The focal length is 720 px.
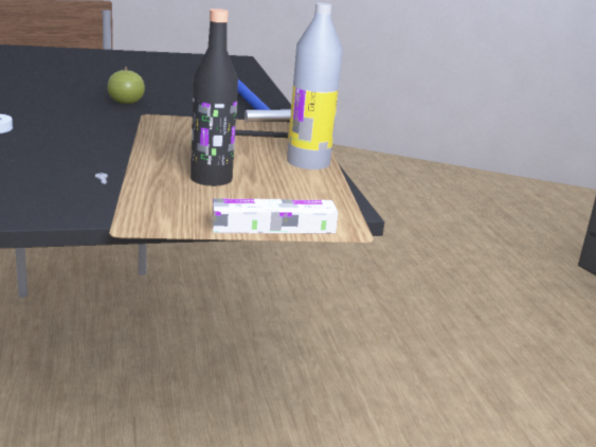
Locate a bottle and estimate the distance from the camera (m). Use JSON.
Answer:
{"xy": [314, 92], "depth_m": 1.351}

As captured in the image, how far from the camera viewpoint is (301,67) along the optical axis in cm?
134.5

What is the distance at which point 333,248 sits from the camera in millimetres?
2822

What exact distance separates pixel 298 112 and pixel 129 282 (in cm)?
129.0

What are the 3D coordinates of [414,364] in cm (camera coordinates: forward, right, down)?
(216.4, 34.7, 42.1)

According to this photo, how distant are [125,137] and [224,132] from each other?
32.2 centimetres

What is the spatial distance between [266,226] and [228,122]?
22.8 cm

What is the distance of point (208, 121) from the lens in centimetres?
124.5

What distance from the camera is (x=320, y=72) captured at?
1335mm

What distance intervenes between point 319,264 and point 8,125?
1.435m

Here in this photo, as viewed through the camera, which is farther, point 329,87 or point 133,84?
point 133,84

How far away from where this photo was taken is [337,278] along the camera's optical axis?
2.609 meters

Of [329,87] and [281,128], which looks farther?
[281,128]

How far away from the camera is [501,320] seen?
2.433 m

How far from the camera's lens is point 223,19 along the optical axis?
1198 mm

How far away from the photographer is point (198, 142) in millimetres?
1267

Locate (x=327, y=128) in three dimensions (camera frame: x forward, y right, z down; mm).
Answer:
(1392, 57, -183)

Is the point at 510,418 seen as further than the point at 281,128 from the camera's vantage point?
Yes

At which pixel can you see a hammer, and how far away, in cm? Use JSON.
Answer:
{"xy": [260, 109], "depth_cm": 169.2}
